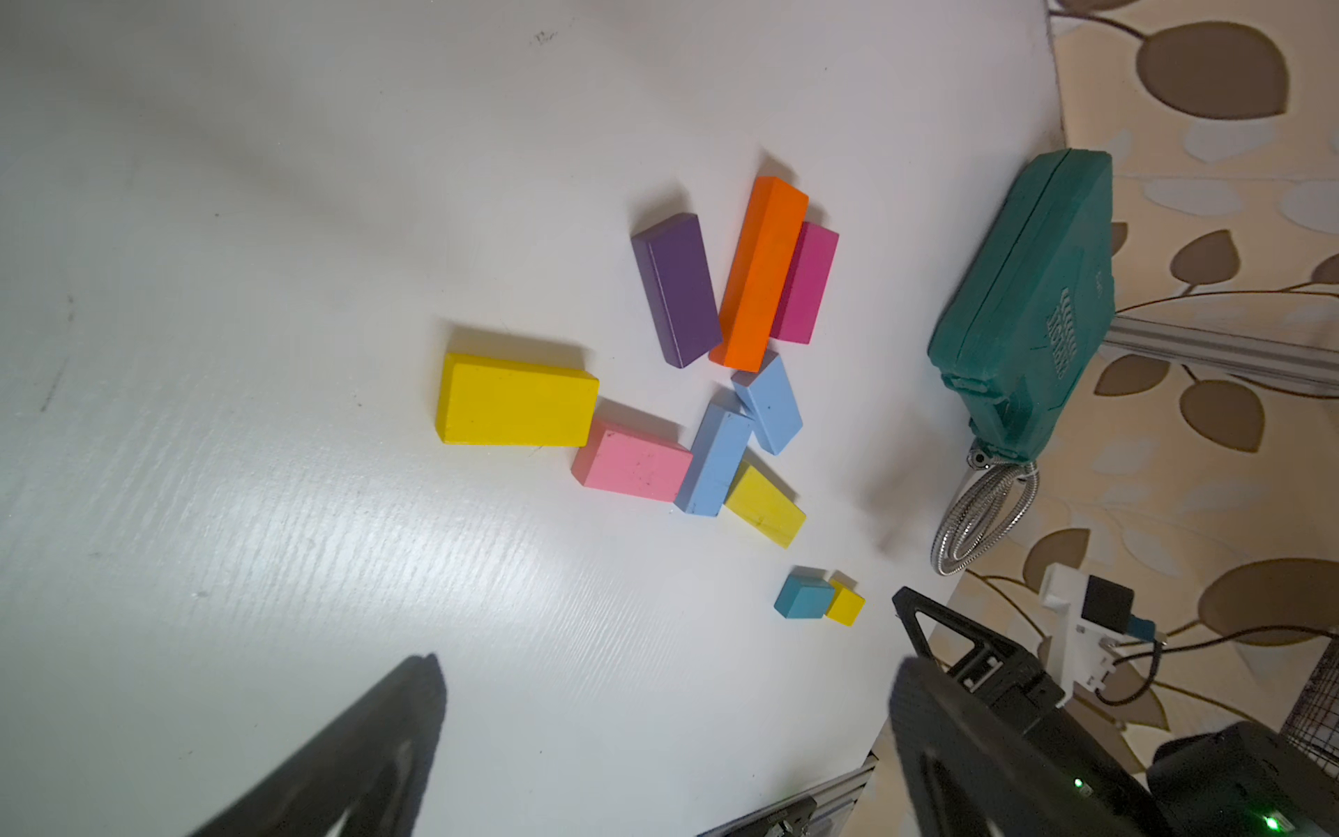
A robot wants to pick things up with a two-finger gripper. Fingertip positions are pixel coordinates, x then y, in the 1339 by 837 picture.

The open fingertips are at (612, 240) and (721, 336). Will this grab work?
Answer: No

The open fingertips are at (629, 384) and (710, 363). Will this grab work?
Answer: No

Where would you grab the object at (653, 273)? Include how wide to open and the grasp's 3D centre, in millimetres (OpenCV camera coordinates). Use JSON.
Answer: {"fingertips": [[631, 315], [715, 269]], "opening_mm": 51, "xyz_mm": [3, -56, 222]}

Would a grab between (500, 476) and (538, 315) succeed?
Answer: Yes

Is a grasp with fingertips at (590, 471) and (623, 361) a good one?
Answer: No

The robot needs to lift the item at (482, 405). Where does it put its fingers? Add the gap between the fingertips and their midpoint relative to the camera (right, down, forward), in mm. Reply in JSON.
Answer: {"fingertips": [[506, 460], [529, 333]], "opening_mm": 52, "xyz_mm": [-63, -7, 194]}

